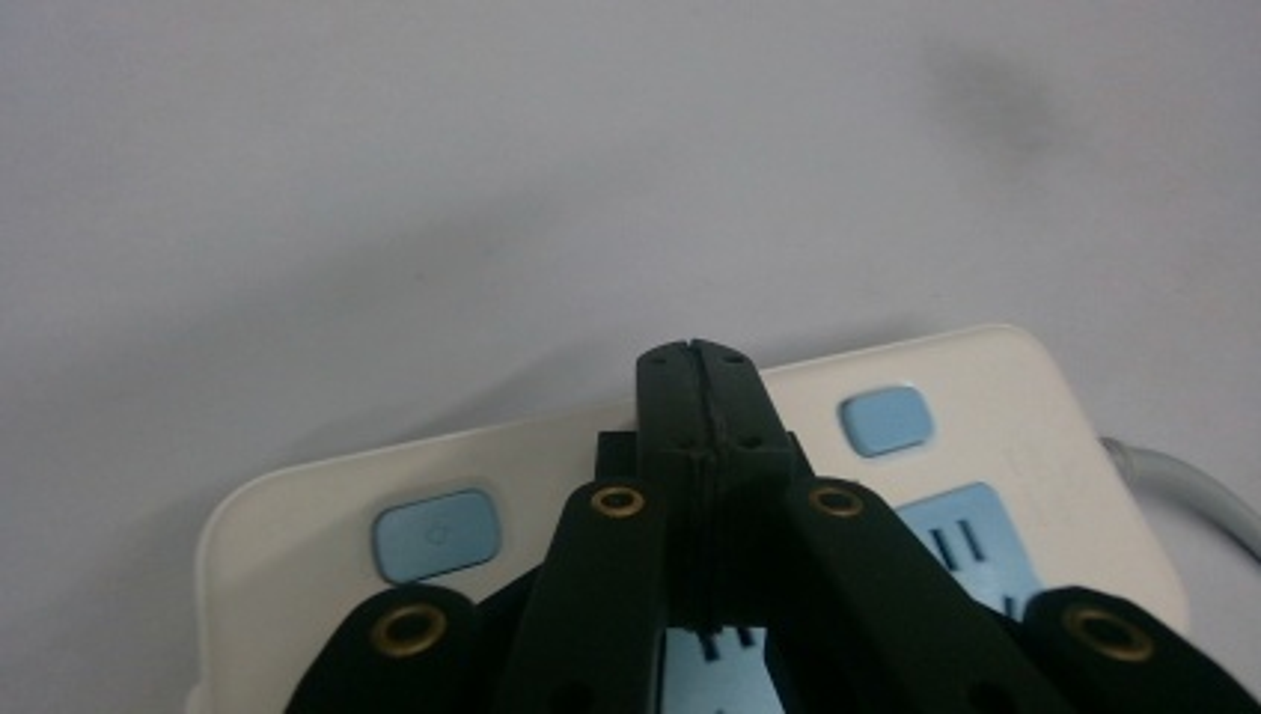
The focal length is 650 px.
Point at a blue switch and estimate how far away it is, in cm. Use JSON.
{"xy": [435, 534], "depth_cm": 9.7}
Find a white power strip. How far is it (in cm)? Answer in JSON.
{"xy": [982, 370], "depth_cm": 13.5}
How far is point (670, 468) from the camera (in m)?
0.08
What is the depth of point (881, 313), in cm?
17.4
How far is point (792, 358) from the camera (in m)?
0.16
